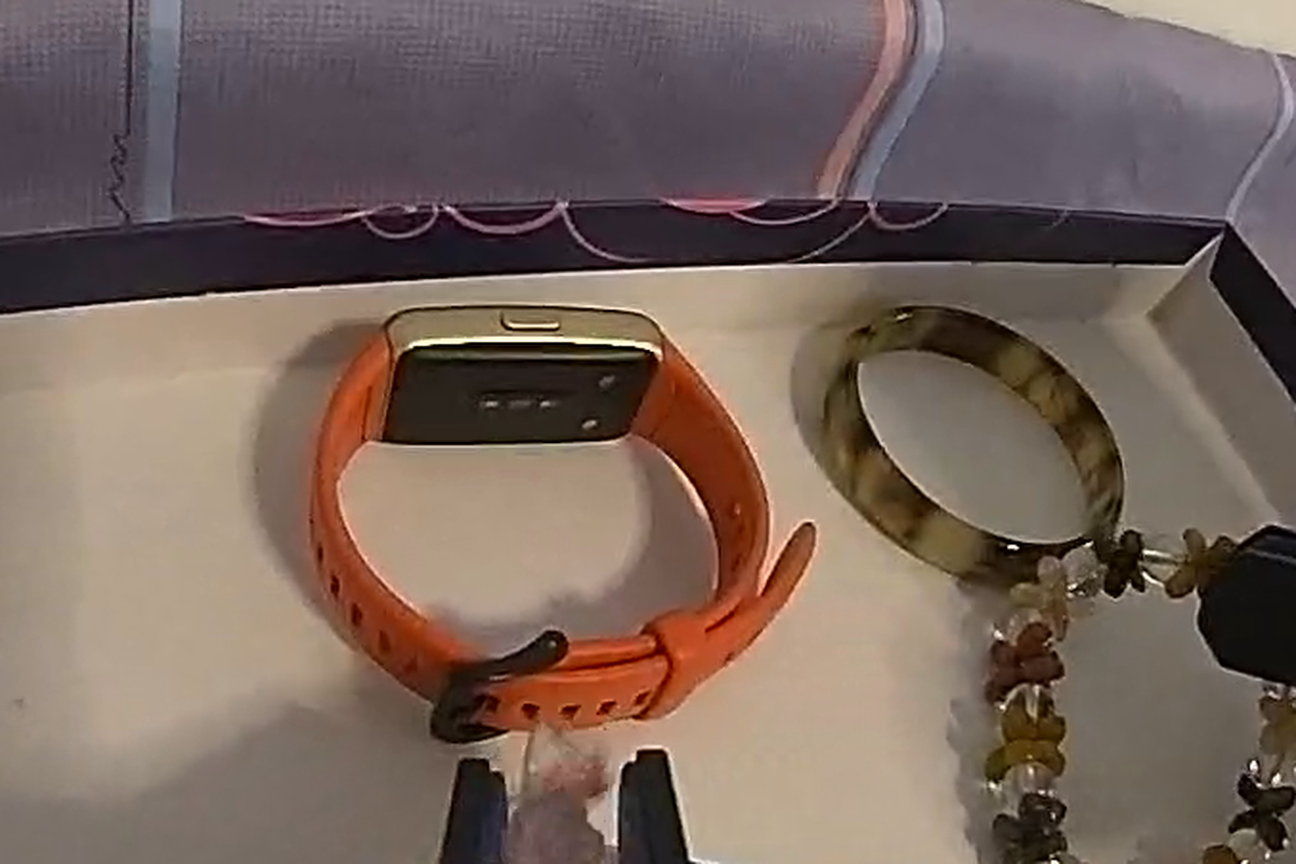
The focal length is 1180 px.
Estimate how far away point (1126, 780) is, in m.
0.174
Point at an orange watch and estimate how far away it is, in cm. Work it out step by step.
Location: (442, 371)
Opposite edges: (384, 328), (678, 700)
Apparent span = sqrt((678 - 384)^2 + (700 - 328)^2) = 474 px
Actual span: about 6.6 cm
Depth = focal length * actual span / apparent span = 1180 * 6.6 / 474 = 16.4 cm
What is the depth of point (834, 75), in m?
0.253
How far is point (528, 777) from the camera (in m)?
0.149
